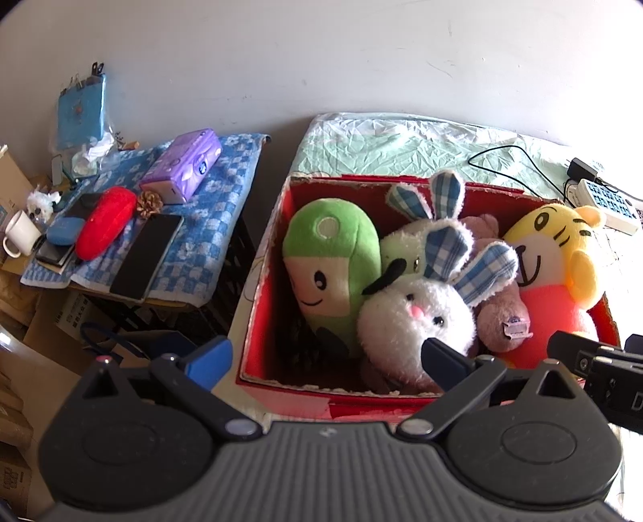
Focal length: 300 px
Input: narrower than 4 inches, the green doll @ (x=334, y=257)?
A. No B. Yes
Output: B
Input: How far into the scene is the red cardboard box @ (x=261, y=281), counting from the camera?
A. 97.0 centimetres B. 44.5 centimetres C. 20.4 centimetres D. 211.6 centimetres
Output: C
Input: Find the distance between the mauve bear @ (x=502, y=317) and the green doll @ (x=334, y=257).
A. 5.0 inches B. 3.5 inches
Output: A
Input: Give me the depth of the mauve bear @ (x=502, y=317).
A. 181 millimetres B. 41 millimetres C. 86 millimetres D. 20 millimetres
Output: A
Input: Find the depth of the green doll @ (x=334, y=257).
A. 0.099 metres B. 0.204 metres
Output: B
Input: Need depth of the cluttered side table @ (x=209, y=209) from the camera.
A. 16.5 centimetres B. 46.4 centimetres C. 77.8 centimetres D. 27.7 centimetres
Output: B
